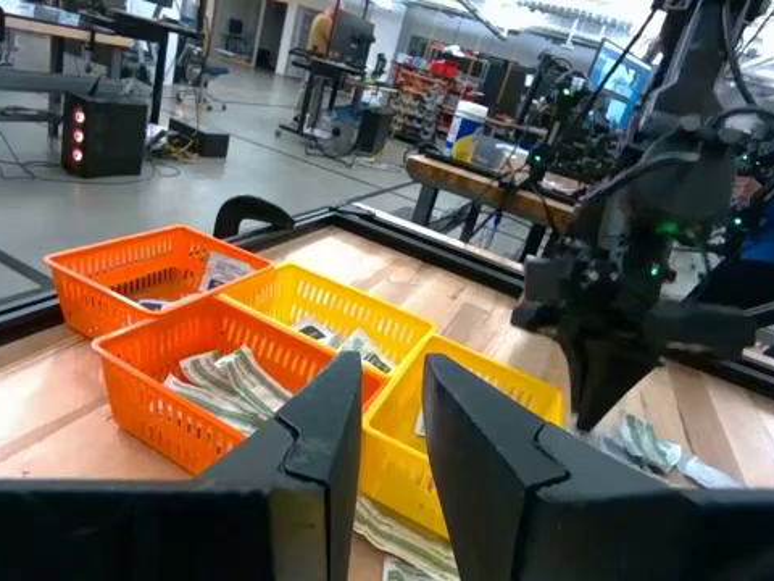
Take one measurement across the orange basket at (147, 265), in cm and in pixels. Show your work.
Actual size ≈ 15.4 cm
Opposite edges: (60, 300), (227, 244)
Apparent size = √((227 − 60)² + (300 − 244)²) = 176 px
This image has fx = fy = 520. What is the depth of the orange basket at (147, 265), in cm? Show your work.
Distance = focal length × actual size ÷ apparent size = 520 × 15.4 ÷ 176 = 45.5 cm
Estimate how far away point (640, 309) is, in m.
0.357
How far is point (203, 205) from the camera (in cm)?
273.1
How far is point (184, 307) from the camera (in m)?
0.372
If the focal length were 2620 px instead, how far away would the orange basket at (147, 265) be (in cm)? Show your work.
Distance = focal length × actual size ÷ apparent size = 2620 × 15.4 ÷ 176 = 229.2 cm
